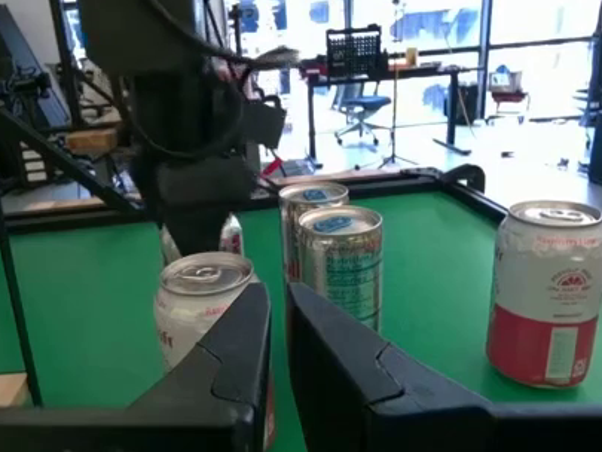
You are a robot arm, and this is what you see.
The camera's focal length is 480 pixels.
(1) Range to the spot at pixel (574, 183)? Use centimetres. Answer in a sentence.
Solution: The z-distance from the camera to the spot at pixel (574, 183) is 386 centimetres.
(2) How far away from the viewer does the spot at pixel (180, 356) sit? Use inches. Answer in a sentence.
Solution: In camera coordinates, the spot at pixel (180, 356) has a depth of 10 inches.
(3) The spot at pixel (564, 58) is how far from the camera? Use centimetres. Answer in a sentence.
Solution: In camera coordinates, the spot at pixel (564, 58) has a depth of 440 centimetres.
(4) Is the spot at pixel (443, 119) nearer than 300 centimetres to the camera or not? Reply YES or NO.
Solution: NO
